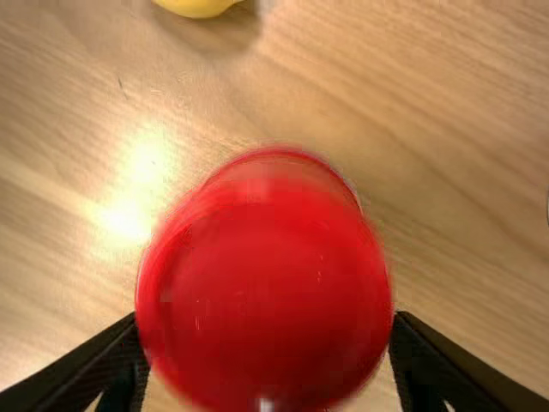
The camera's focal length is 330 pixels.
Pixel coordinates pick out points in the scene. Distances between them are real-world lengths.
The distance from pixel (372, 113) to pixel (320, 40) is 4.9 centimetres.
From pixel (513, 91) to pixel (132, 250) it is 23.4 centimetres.
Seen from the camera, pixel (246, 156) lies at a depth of 19.0 centimetres.
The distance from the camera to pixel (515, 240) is 18.9 centimetres.
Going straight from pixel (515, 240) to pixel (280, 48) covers 17.3 centimetres.
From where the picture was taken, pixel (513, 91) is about 18.0 centimetres away.
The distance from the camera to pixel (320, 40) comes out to 18.1 centimetres.
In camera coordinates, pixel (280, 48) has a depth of 18.3 centimetres.
